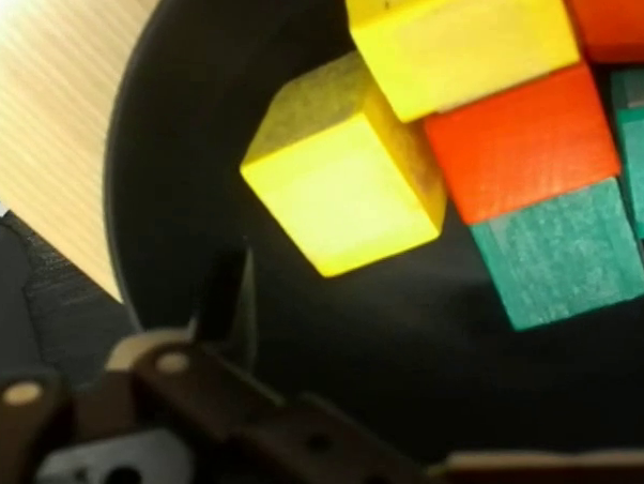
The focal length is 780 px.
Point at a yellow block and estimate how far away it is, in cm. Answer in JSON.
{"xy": [373, 213], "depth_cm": 16.8}
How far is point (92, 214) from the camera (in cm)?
24.2
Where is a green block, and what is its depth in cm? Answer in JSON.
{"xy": [573, 267], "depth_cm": 18.1}
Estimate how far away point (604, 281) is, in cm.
18.2
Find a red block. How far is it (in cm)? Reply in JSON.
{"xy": [521, 144], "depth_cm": 16.3}
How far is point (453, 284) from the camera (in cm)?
22.8
